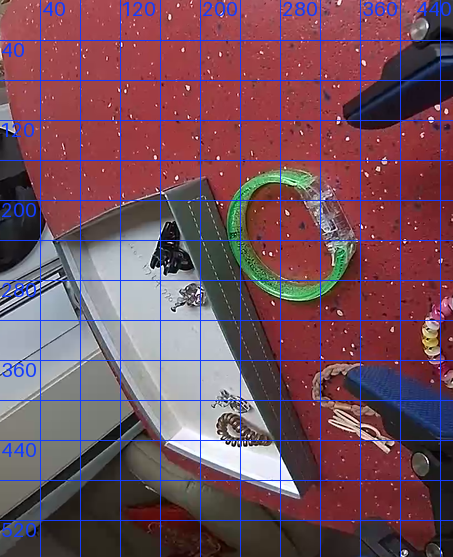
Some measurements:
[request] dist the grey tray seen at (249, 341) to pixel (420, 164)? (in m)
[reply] 0.152
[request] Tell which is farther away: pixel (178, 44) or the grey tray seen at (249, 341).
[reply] grey tray seen at (249, 341)
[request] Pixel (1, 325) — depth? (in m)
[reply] 1.005
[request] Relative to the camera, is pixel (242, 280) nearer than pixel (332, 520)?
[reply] yep
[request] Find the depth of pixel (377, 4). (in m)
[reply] 0.105
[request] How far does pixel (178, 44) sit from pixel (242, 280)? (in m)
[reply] 0.159
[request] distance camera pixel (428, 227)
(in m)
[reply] 0.142
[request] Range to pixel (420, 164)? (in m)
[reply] 0.131
